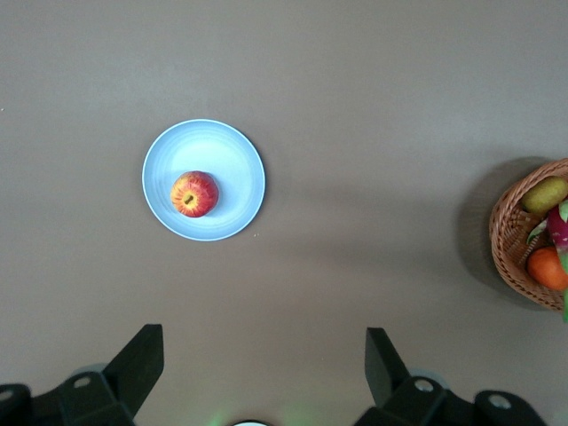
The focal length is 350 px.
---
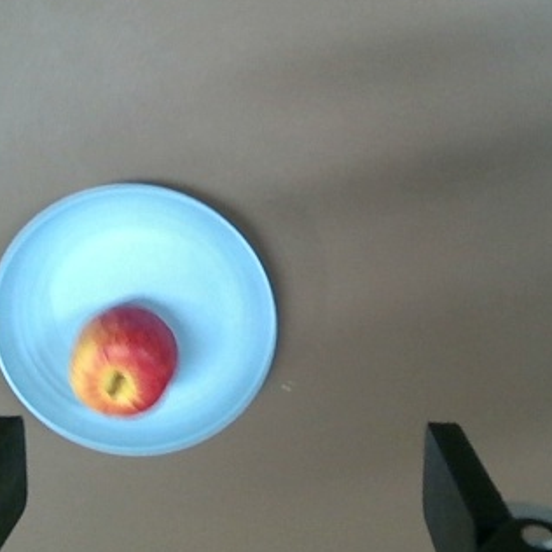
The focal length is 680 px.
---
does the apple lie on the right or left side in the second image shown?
left
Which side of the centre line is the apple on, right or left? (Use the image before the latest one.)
left
